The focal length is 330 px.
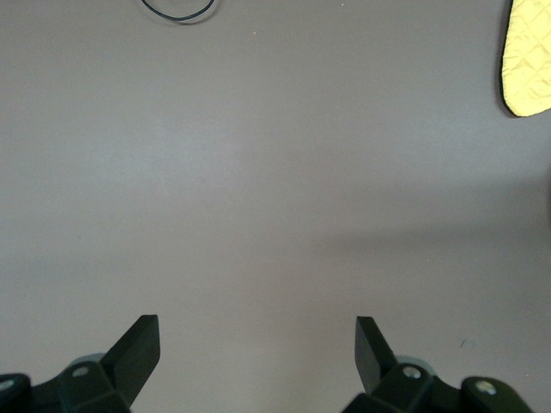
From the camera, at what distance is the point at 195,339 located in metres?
0.635

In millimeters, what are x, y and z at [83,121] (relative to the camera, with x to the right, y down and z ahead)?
(-348, -158, 592)

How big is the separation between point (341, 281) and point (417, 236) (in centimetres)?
16.1

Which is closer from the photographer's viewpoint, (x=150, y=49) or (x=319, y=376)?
(x=150, y=49)

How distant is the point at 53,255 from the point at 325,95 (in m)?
0.580

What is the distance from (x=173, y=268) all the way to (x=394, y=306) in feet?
1.373

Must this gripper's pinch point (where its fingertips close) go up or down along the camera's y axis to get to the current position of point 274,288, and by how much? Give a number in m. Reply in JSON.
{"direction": "down", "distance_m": 0.084}

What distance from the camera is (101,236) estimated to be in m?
0.616

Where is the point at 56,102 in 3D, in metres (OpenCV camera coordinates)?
(-0.395, -0.192, 0.589)

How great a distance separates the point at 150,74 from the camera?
0.581 metres

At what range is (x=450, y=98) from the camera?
1.892 feet

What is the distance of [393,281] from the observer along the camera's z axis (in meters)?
0.615

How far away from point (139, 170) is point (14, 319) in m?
0.384

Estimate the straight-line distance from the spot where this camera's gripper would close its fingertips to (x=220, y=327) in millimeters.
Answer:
504

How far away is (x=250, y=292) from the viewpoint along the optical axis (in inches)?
24.50

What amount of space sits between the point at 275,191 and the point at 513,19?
0.490 meters

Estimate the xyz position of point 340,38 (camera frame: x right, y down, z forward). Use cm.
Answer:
(10.7, -29.5, 56.9)

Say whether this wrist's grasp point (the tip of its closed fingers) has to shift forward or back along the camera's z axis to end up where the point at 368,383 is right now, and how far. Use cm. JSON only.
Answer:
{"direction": "back", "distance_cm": 3.9}

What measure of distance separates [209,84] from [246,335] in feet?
1.521

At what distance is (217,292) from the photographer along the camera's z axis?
0.624 m

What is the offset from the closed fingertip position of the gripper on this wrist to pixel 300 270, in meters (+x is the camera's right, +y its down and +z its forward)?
(0.050, 0.049, 0.451)

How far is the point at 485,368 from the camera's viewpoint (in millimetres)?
632

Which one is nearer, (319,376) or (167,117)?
(167,117)

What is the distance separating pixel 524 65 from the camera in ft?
1.823
